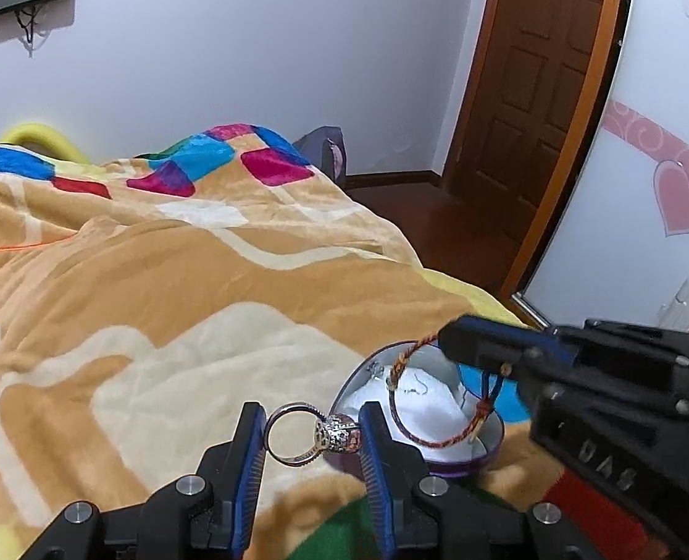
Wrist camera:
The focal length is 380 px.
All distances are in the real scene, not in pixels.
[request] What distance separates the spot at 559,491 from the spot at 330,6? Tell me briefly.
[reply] About 167.1 cm.
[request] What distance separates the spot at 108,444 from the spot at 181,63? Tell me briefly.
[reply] About 135.4 cm.
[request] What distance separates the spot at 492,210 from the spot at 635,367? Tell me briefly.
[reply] About 198.6 cm.
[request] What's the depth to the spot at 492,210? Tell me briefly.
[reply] 193.6 cm from the camera.
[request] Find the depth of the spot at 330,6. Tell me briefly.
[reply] It's 126.8 cm away.
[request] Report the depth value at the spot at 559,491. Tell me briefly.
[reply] It's 18.3 cm away.
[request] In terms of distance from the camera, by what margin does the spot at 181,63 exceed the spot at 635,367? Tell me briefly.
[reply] I'd say 98.8 cm.
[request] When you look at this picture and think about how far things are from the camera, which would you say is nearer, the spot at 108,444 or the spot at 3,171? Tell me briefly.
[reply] The closer one is the spot at 108,444.
